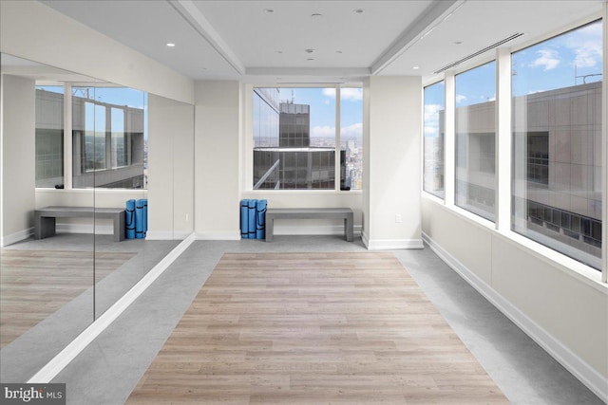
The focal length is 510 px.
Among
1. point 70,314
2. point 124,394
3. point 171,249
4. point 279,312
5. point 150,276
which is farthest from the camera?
point 171,249

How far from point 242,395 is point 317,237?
5130 millimetres

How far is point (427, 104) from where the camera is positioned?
796 cm

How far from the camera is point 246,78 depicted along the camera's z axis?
24.3ft

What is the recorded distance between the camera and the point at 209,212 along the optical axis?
7.81m

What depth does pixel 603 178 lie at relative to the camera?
10.7 ft

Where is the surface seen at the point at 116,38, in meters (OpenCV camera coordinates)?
(-1.65, -1.45, 4.45)

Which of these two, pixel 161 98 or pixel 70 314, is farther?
pixel 161 98

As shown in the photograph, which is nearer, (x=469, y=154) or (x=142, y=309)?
(x=142, y=309)

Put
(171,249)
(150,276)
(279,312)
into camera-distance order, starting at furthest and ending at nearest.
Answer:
(171,249) > (150,276) > (279,312)

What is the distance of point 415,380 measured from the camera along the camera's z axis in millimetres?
3236

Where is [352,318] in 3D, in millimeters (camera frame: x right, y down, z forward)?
(428, 1013, 4426)

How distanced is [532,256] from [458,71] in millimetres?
3200

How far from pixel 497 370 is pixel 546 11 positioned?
2.50 metres

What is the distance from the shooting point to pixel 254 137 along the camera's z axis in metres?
8.46

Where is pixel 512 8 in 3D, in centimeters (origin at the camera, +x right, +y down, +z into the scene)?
(144, -134, 349)

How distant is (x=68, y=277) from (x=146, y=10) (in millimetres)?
1986

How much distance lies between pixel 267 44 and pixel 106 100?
74.9 inches

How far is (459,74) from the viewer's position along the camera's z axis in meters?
6.52

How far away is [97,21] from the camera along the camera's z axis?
3834 millimetres

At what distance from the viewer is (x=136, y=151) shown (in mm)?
5156

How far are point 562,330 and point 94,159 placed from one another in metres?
3.72

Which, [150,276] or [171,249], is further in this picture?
[171,249]
